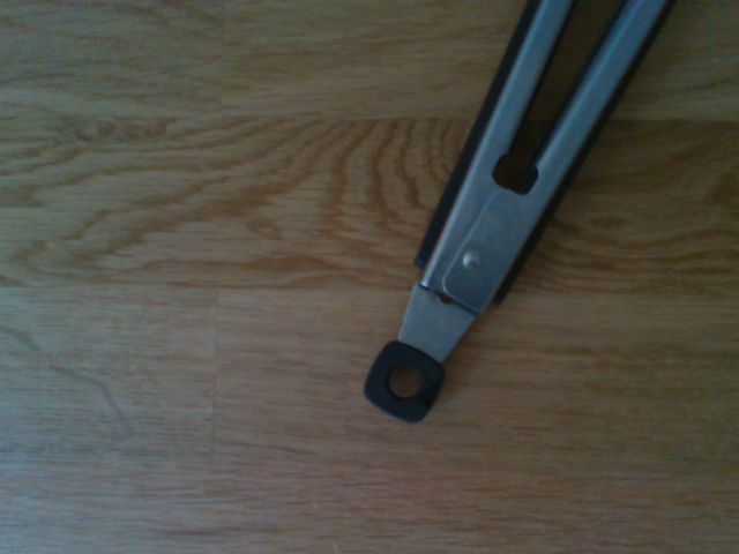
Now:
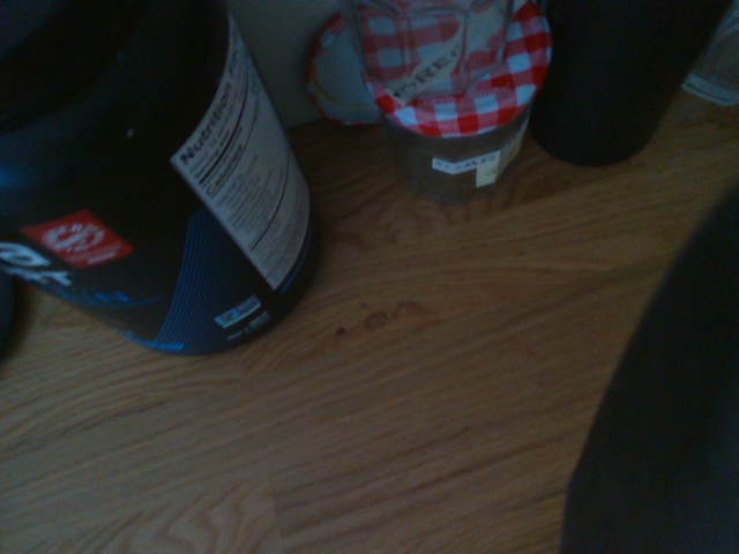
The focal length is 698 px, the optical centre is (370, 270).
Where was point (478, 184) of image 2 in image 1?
out of view
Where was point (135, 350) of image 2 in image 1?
out of view
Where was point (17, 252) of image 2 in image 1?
out of view
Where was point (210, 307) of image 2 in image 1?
out of view
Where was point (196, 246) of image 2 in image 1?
out of view
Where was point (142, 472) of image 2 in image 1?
out of view
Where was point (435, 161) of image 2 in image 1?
out of view
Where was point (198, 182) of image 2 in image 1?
out of view
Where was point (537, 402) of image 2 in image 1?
out of view
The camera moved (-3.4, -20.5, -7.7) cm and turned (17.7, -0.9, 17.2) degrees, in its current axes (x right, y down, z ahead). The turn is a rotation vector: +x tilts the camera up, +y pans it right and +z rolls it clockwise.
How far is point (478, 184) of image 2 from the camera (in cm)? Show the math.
Match in image 1: out of view, so can't triangulate
Depth ≈ 35.3 cm
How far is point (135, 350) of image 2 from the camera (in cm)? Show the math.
Match in image 1: out of view, so can't triangulate
Depth ≈ 36.4 cm
